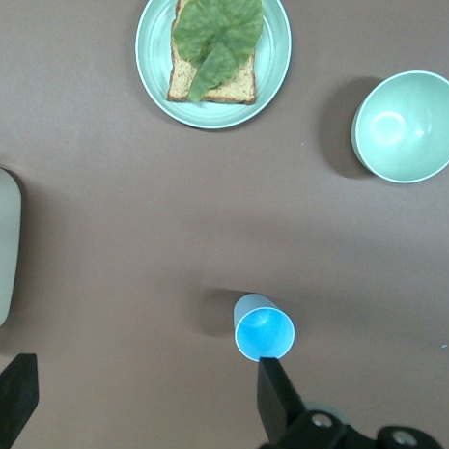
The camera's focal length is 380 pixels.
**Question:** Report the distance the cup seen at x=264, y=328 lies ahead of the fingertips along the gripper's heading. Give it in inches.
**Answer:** I'd say 14.8 inches.

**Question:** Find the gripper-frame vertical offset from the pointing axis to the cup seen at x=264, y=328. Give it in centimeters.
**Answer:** Shift 10.7 centimeters down.

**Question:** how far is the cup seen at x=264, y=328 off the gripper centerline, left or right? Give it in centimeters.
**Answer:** Approximately 14.4 centimeters right.

